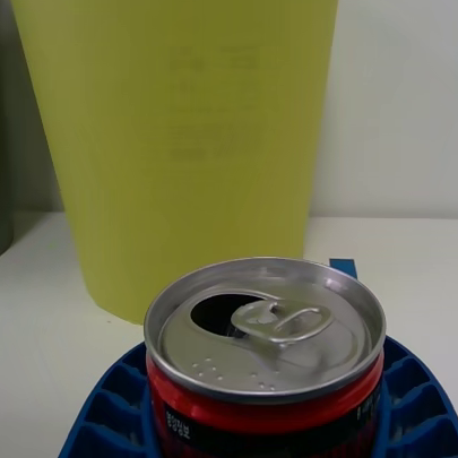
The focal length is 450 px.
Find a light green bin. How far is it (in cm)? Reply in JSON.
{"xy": [176, 79], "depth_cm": 21.1}
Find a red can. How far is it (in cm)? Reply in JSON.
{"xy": [267, 400], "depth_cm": 8.4}
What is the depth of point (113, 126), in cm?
22.2
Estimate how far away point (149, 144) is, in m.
0.22
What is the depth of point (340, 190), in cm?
42.5
